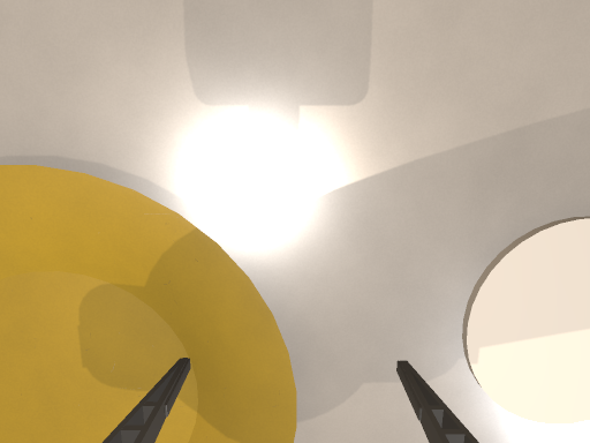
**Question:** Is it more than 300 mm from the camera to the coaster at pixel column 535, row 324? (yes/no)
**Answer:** no

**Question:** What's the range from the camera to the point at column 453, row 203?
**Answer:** 148 mm

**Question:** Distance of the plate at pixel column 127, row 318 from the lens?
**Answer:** 149 mm

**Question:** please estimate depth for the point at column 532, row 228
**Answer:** 151 mm

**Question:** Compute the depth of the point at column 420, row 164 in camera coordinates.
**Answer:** 144 mm

